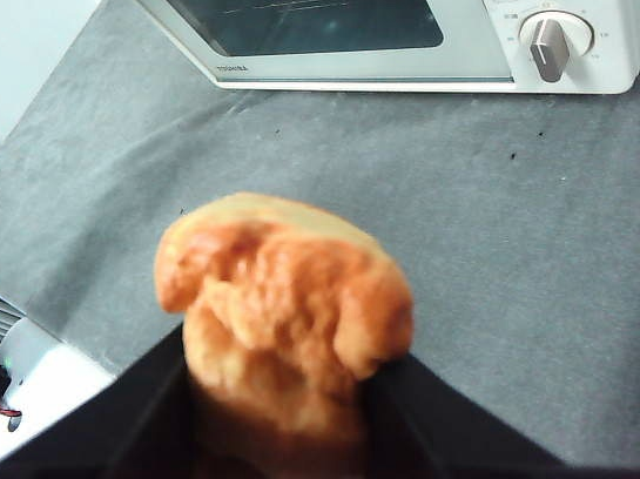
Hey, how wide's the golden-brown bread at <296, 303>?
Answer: 0.039 m
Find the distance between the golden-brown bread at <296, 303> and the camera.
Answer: 0.083 m
